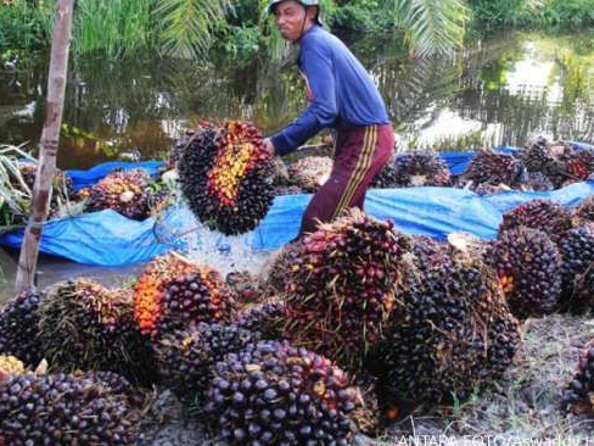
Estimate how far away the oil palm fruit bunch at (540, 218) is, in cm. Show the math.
Edge pixels: (503, 214), (573, 225)
Actual span ≈ 37.6 cm
Apparent span = √((573 − 503)² + (225 − 214)²) = 71 px
Focal length ≈ 730 px
Depth = focal length × actual span / apparent span = 730 × 37.6 / 71 = 386.6 cm
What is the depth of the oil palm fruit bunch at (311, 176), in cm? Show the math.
Edge pixels: (288, 171), (331, 171)
Actual span ≈ 31.5 cm
Apparent span = 331 − 288 = 43 px
Depth = focal length × actual span / apparent span = 730 × 31.5 / 43 = 534.8 cm
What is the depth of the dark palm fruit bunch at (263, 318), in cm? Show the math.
Edge pixels: (236, 318), (284, 318)
Actual span ≈ 15.9 cm
Apparent span = 284 − 236 = 48 px
Depth = focal length × actual span / apparent span = 730 × 15.9 / 48 = 241.8 cm
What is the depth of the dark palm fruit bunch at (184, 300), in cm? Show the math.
Edge pixels: (133, 314), (230, 289)
Actual span ≈ 35.0 cm
Apparent span = √((230 − 133)² + (314 − 289)²) = 100 px
Depth = focal length × actual span / apparent span = 730 × 35.0 / 100 = 255.5 cm
